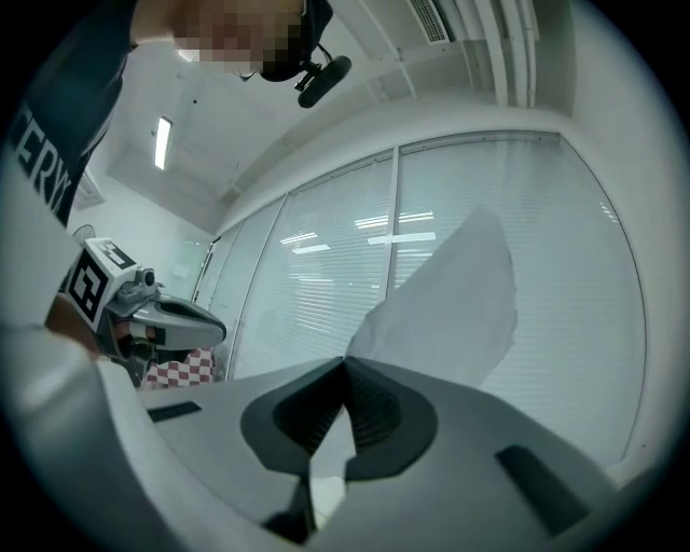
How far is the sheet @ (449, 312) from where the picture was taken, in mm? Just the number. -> 469
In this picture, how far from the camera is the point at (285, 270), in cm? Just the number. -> 102.6
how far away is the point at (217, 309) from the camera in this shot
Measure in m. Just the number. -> 1.468
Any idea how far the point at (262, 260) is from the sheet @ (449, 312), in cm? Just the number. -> 129.8
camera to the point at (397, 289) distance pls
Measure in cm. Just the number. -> 60.5
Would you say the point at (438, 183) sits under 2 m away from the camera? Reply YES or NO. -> YES.
